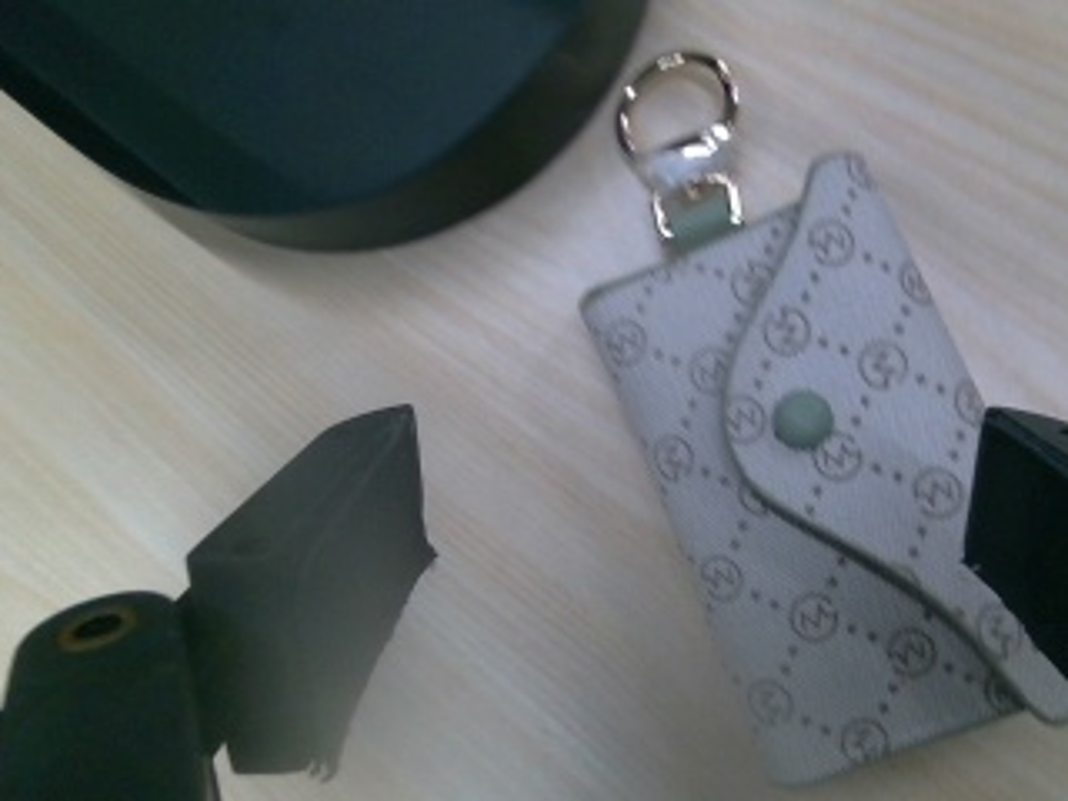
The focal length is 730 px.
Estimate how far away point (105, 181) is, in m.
0.19
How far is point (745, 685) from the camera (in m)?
0.14
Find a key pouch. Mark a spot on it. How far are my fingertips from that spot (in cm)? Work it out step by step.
Where the fingertips would meet: pixel (687, 442), depth: about 11.2 cm
Key pouch: pixel (795, 388), depth: about 13.0 cm
Ahead = object depth - fingertip depth = 13.0 - 11.2 = 1.8 cm
Right of the fingertips: about 2.1 cm
Down from the fingertips: about -0.8 cm
Distance = sqrt(ahead^2 + right^2 + down^2) = sqrt(1.8^2 + 2.1^2 + (-0.8)^2) = 2.9 cm
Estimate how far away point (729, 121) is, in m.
0.15
